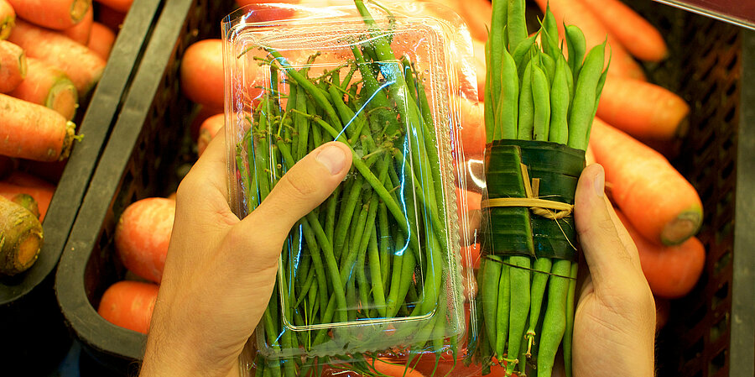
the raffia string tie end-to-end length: 4.9 cm
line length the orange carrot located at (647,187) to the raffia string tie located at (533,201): 18.9 cm
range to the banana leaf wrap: 38.4 cm
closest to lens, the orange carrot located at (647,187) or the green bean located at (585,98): the green bean
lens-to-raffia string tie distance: 37.9 cm
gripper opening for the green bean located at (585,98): 1.2 cm
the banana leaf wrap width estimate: 6.2 cm
